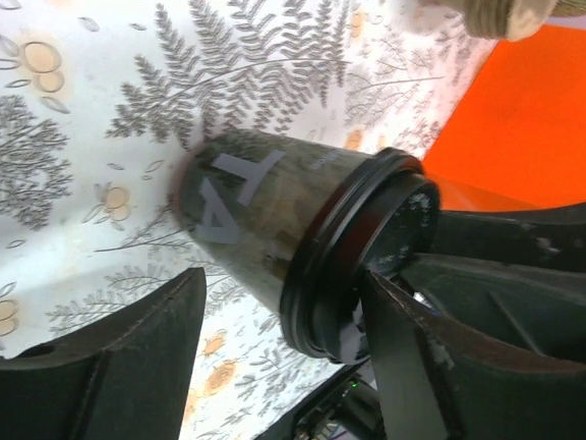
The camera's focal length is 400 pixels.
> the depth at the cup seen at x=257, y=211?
Looks like 156 mm.
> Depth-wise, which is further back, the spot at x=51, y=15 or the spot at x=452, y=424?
It's the spot at x=51, y=15.
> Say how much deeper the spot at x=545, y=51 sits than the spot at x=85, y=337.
Roughly 333 mm farther from the camera.
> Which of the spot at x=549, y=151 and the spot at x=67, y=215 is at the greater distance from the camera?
I'd go with the spot at x=549, y=151.
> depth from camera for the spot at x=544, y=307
The depth is 160 mm.
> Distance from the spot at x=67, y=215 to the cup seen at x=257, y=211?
76 mm
